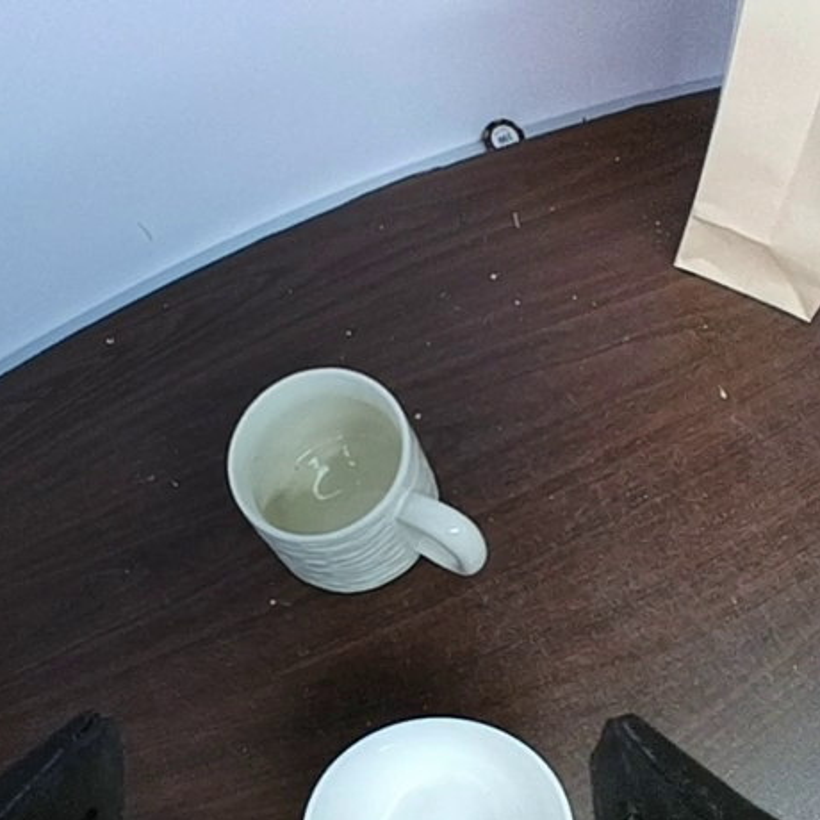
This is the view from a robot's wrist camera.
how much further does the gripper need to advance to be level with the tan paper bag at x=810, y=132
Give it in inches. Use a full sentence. Along the tool axis, the tan paper bag at x=810, y=132 sits beyond the tool tip by 8.7 inches.
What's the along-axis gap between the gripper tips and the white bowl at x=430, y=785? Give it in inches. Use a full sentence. In the pointing direction, the distance still to close between the jaws and the white bowl at x=430, y=785 is 4.3 inches.
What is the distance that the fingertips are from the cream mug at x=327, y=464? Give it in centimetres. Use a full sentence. The gap from the gripper tips to the cream mug at x=327, y=464 is around 25.8 centimetres.
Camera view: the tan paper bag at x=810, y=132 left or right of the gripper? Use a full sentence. Relative to the gripper, the tan paper bag at x=810, y=132 is on the right.
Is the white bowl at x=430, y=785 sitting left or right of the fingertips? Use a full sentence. The white bowl at x=430, y=785 lies to the gripper's right.
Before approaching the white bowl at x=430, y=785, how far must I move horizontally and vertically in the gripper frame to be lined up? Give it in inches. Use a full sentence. The sideways and vertical offset from the gripper's axis to the white bowl at x=430, y=785 is 1.4 inches right and 6.9 inches down.
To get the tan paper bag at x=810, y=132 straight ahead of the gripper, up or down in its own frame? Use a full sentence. In the tool frame, pointing straight at the tan paper bag at x=810, y=132 requires the gripper to move up.
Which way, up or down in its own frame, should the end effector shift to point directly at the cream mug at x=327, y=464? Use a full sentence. For pointing at the cream mug at x=327, y=464, the required vertical shift in the gripper's frame is down.
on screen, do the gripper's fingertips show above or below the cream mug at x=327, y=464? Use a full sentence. In the picture, the gripper's fingertips are below the cream mug at x=327, y=464.
